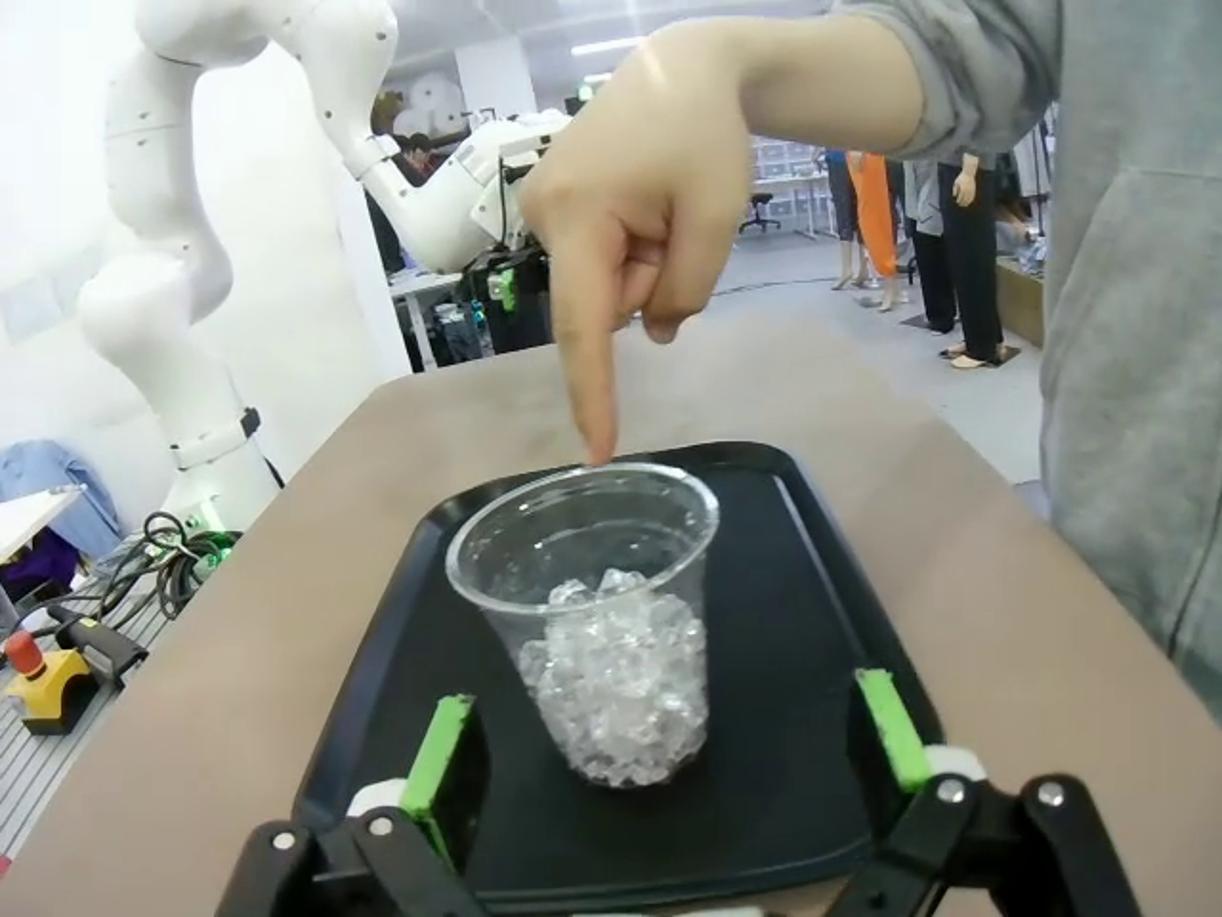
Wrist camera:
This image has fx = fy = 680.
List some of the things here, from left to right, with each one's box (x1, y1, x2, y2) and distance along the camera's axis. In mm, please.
blue cloth: [0, 439, 122, 558]; 1792 mm
black tray: [294, 443, 941, 913]; 235 mm
clear plastic cup: [447, 462, 720, 787]; 268 mm

